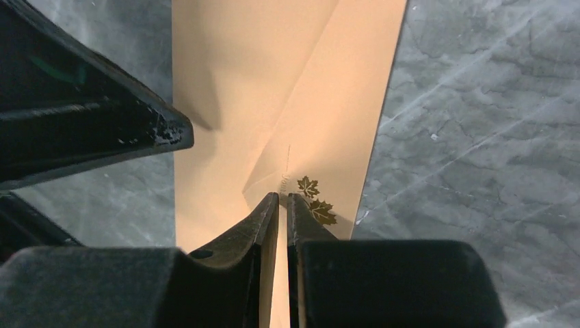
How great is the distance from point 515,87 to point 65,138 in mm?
169

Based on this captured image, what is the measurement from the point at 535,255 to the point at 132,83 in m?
0.182

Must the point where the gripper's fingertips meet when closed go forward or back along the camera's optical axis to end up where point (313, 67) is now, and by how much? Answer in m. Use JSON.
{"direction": "back", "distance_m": 0.019}

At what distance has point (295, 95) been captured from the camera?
0.451 feet

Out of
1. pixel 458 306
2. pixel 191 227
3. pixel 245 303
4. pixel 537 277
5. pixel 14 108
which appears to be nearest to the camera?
pixel 458 306

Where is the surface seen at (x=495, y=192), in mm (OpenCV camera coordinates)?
(82, 12, 120)

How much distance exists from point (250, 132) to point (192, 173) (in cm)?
5.0

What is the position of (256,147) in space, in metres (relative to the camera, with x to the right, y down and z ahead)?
(-0.020, -0.008, 0.154)

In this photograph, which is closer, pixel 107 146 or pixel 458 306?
pixel 458 306

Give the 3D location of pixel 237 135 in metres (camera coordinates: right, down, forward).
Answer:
(-0.030, -0.014, 0.156)

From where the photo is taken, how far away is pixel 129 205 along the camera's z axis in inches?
8.14

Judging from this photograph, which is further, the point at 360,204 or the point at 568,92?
the point at 360,204

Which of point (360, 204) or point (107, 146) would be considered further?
point (360, 204)

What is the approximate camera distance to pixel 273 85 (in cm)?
14.0

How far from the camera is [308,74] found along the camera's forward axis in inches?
5.22

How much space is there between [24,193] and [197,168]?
0.196m

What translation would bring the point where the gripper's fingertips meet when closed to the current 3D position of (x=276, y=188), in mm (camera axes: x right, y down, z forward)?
(-4, -5, 7)

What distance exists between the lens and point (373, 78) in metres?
0.123

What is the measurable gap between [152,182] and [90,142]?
0.078 meters

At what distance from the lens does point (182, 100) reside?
0.532 feet

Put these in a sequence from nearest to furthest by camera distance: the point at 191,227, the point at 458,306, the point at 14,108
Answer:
1. the point at 458,306
2. the point at 14,108
3. the point at 191,227

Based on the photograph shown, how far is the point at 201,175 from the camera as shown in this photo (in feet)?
0.569

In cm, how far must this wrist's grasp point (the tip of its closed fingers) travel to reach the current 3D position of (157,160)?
8.9

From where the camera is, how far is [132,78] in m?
0.125

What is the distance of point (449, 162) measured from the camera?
0.123 m

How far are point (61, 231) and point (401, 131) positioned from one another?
284mm

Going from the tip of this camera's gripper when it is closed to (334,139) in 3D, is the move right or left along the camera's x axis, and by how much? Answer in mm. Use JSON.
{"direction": "right", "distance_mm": 24}
